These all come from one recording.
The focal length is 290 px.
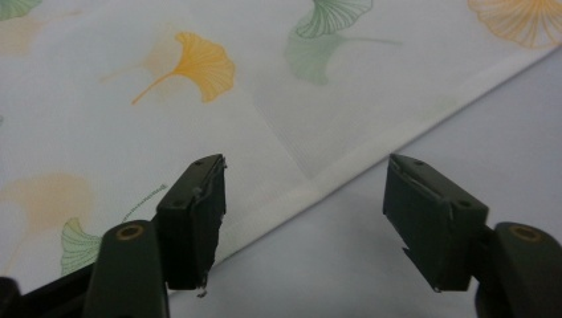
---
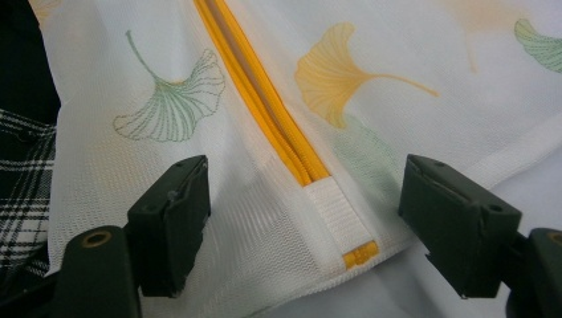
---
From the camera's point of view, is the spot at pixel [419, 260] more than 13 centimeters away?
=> No.
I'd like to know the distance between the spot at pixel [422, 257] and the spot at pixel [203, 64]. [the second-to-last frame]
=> Approx. 16.3 centimeters.
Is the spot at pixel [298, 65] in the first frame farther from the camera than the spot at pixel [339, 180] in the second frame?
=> Yes.
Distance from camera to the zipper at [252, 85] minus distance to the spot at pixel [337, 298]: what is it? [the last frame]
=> Approx. 4.3 centimeters.
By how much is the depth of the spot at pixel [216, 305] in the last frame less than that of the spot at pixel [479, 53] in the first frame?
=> 8.9 centimeters.
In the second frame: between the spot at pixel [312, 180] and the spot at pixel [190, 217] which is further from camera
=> The spot at pixel [312, 180].
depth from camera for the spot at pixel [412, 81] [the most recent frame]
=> Approx. 12.6 centimeters.
